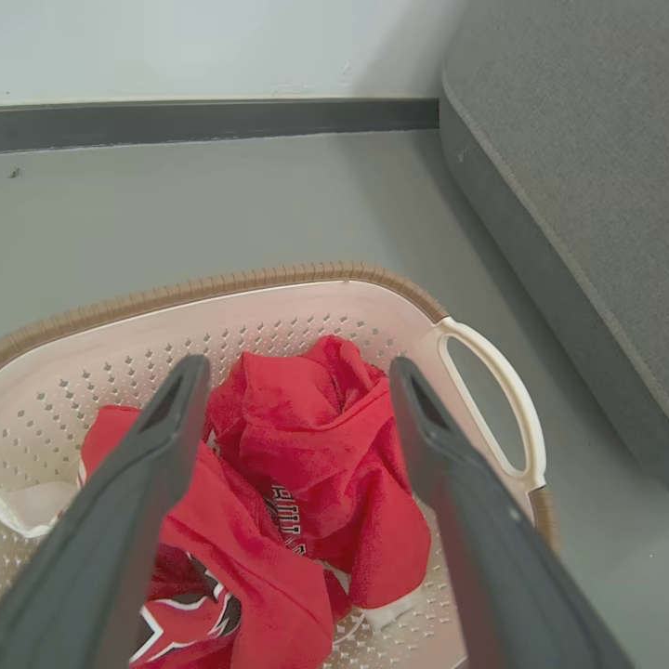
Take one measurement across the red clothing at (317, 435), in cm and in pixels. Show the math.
True size ≈ 18.0 cm
Opposite edges: (258, 356), (423, 577)
Size in the image = √((423 − 258)² + (577 − 356)²) = 276 px
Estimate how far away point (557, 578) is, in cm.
6.1
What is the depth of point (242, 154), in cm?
52.4
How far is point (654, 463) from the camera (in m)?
0.384
